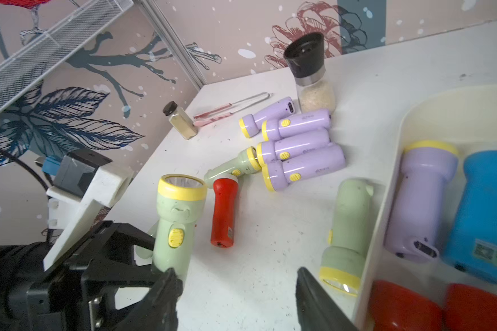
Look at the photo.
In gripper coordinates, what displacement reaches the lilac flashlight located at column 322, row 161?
right: 4.9 inches, down: 1.2 inches and forward: 7.7 inches
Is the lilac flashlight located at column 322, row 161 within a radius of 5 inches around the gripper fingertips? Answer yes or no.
no
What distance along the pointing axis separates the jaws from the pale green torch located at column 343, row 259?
2.9 inches
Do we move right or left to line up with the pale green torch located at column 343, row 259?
right
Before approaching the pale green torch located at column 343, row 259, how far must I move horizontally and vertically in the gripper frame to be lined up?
right: 4.2 inches and down: 3.0 inches
